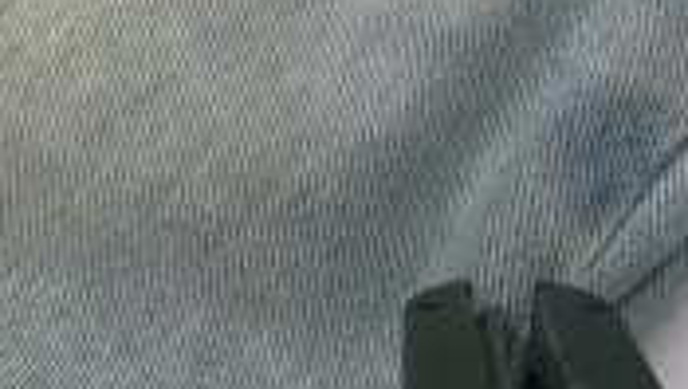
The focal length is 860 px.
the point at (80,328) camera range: 4.6 in
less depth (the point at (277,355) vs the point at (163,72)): the point at (277,355)
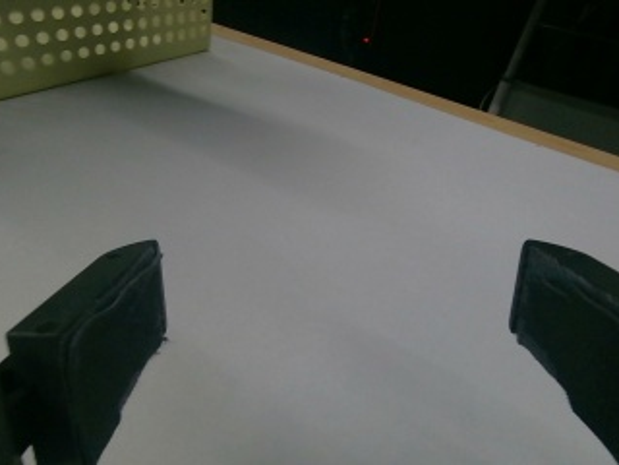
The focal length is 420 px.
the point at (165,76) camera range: 15.0 in
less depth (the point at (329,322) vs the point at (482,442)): the point at (482,442)
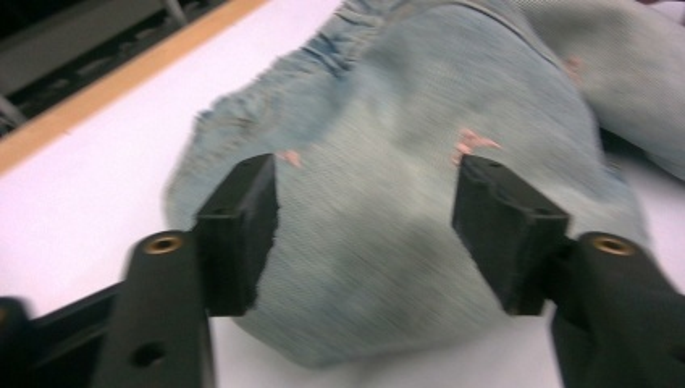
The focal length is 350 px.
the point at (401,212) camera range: 5.2 in
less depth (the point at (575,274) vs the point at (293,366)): the point at (575,274)
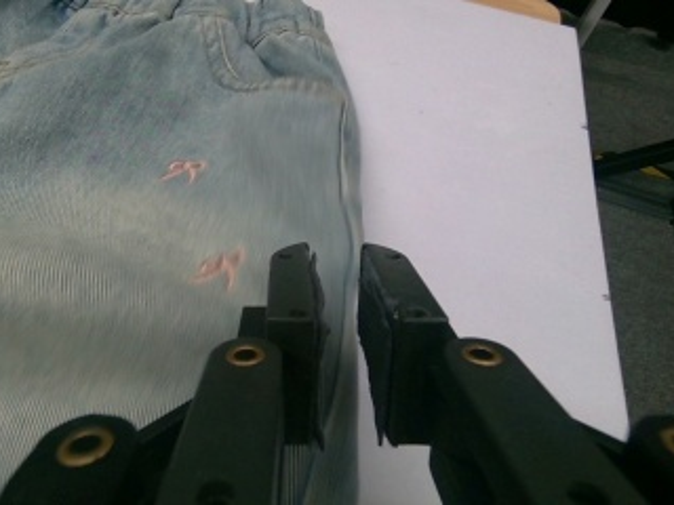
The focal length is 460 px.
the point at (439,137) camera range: 10.1 in
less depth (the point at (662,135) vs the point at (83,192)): the point at (83,192)
